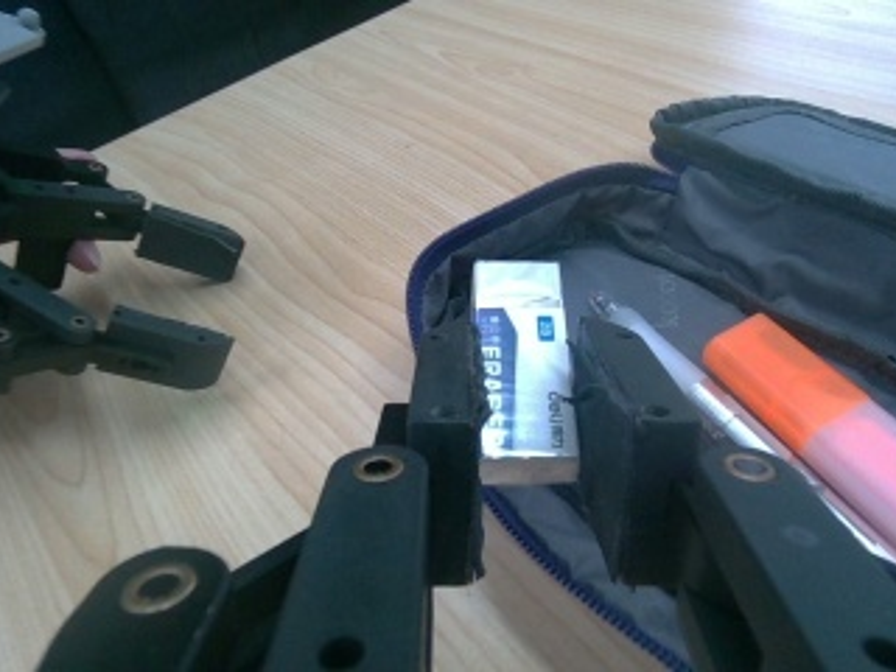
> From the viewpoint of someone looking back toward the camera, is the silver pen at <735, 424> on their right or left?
left
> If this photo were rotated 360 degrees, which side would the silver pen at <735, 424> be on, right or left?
right
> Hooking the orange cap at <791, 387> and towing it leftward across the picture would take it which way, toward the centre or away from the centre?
toward the centre
